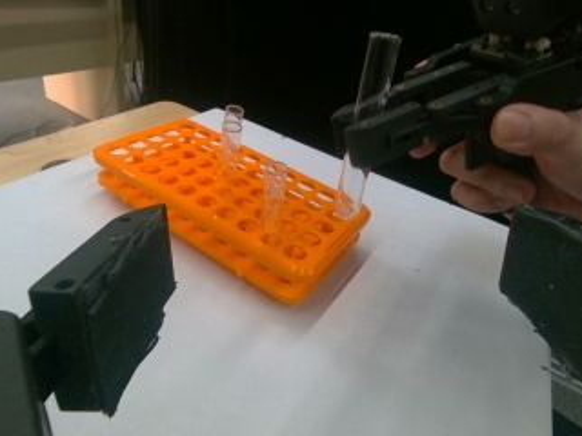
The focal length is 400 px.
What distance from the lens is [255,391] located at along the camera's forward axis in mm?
255

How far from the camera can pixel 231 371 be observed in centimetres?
26.3

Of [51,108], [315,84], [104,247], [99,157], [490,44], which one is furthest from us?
[51,108]

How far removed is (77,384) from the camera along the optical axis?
0.069m

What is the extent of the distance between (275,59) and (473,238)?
0.956 metres

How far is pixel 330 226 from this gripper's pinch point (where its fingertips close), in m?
0.224

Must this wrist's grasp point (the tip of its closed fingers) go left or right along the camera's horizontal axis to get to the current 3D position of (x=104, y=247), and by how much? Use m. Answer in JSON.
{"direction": "left", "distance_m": 0.047}

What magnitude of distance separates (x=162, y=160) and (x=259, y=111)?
99.9 centimetres

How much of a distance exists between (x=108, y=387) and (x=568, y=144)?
0.731 feet

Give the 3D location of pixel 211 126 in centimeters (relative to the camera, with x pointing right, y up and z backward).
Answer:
(-11.2, 13.0, -56.1)

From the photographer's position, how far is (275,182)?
26.2cm

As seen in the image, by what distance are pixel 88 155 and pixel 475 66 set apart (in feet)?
1.317

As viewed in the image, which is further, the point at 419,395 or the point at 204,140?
the point at 204,140

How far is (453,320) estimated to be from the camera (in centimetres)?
33.3

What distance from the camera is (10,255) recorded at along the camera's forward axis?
311 mm

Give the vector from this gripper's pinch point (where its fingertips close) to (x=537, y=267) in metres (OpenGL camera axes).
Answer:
(0.044, -0.009, 0.024)

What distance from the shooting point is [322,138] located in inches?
47.75

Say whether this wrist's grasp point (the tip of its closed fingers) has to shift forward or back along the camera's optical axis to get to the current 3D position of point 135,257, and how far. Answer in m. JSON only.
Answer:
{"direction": "back", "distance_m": 0.032}

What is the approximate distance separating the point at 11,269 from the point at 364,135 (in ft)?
0.924

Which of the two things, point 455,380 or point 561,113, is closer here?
point 561,113

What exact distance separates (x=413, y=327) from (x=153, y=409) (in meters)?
0.202

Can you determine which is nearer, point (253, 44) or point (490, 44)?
point (490, 44)

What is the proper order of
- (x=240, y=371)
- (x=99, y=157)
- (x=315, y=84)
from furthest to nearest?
(x=315, y=84) > (x=99, y=157) > (x=240, y=371)

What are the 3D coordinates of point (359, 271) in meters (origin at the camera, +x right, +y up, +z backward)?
(0.063, -0.050, -0.366)

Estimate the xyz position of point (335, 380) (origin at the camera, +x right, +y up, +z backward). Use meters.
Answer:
(0.031, -0.112, -0.270)

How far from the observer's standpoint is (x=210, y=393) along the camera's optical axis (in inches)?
9.79

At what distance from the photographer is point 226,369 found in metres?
0.264
